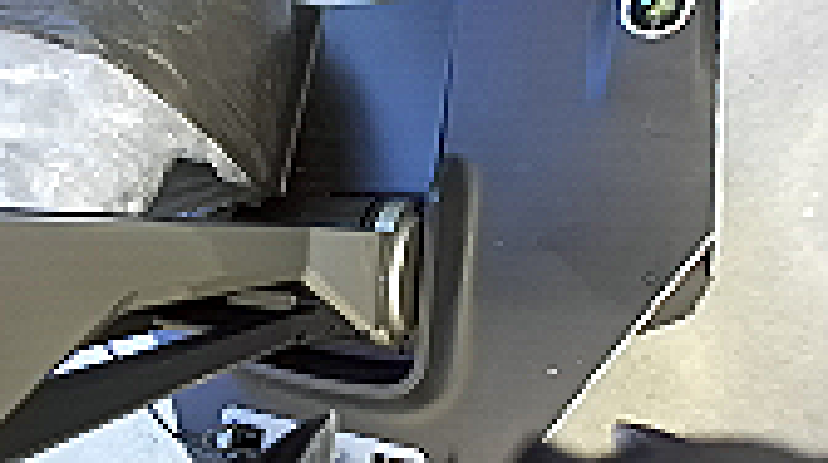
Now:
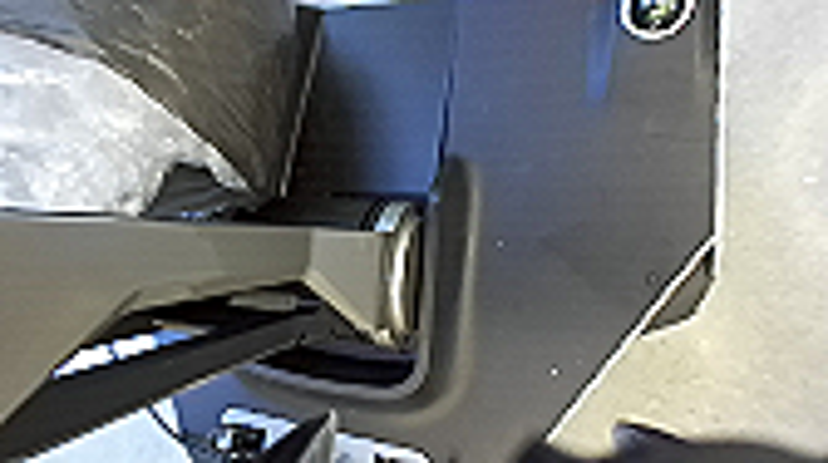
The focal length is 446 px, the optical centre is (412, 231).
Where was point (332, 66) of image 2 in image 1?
[331, 62]
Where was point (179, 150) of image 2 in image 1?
[180, 145]
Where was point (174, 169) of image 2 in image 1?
[175, 165]
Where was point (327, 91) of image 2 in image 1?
[327, 86]
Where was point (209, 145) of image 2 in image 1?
[210, 140]
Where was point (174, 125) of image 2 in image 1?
[175, 120]
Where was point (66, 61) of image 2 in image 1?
[66, 56]
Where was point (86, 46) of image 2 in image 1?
[86, 42]
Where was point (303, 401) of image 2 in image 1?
[306, 403]
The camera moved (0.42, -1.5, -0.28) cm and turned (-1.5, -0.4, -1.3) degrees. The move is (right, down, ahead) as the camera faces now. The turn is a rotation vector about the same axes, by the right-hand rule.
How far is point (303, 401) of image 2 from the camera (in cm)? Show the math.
Match in image 1: (306, 403)
Lens distortion: small
Without the rotation = (306, 403) rotated by (1.5, 0.4, 1.3) degrees = (307, 387)
Disparity in y = 387 - 401 = -14 px
Pixels from centre = 387 - 231 = 156 px
Depth = (focal length * move down - pixels from centre * move ahead) / disparity = (446 * (-1.5) - 156 * (-0.28)) / (-14) = (-669 - (-43.68)) / (-14) = -625.32 / (-14) = 44.7 cm
